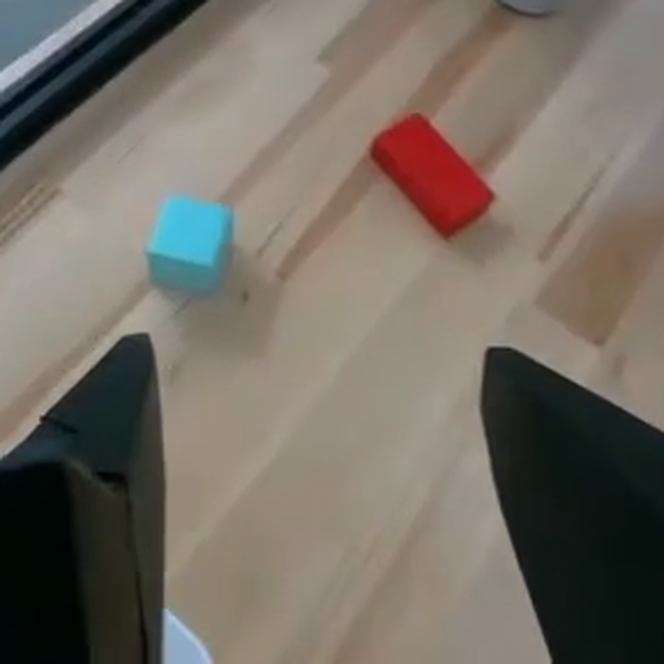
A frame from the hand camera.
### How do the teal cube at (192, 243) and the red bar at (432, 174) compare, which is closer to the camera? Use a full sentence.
Of the teal cube at (192, 243) and the red bar at (432, 174), the shallower in depth is the teal cube.

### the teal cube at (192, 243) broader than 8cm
no

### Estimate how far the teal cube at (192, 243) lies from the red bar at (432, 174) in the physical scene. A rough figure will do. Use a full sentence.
The teal cube at (192, 243) lies at a distance from the red bar at (432, 174) of about 12cm.

